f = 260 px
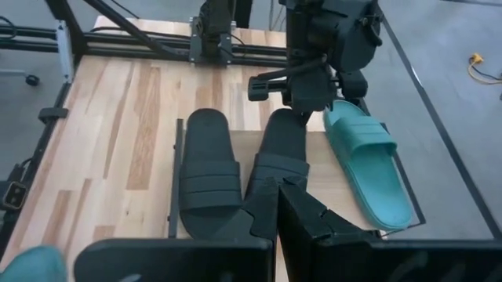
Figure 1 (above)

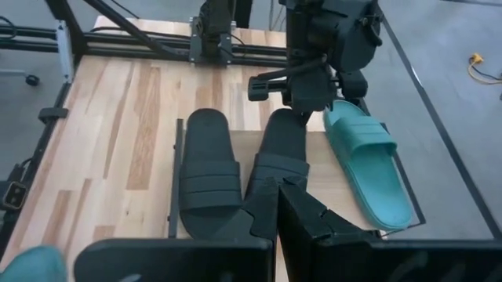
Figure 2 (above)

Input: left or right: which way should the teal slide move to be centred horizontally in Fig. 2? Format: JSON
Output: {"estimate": "left"}
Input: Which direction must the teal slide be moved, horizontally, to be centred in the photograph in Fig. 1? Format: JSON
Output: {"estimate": "left"}
